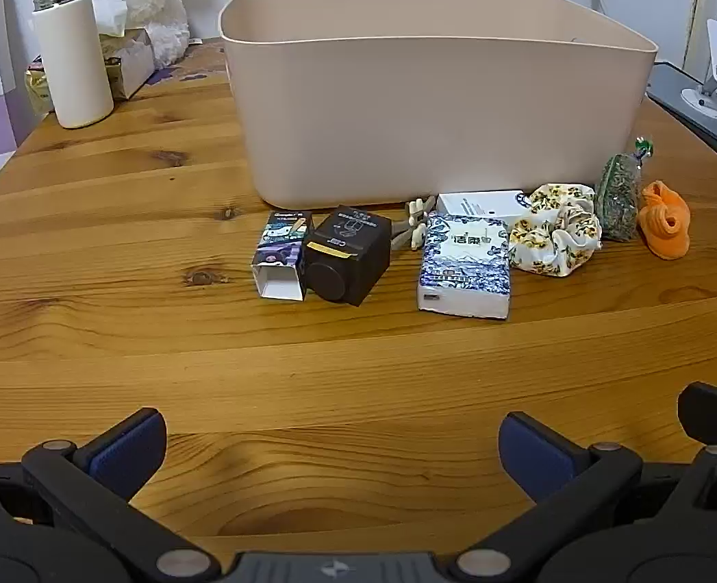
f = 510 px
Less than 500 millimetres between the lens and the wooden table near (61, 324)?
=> yes
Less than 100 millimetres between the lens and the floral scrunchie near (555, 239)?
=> no
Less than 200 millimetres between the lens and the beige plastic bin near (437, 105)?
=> no
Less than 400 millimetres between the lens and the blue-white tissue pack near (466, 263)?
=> yes
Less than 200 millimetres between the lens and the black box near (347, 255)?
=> no
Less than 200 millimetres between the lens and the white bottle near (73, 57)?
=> no
